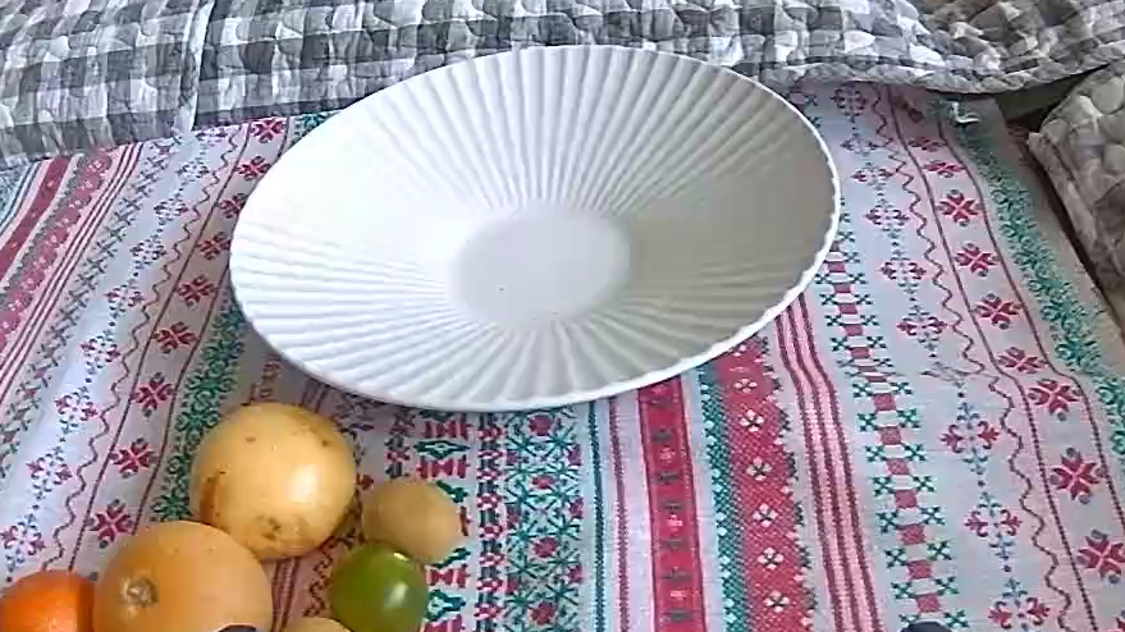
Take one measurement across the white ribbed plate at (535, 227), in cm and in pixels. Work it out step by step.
Physical size ≈ 20.6 cm
Edge pixels: (233, 283), (833, 174)
Apparent size = √((833 - 233)² + (283 - 174)²) = 610 px
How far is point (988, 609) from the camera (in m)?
0.239
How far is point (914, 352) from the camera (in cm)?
30.8
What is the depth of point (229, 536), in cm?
24.6
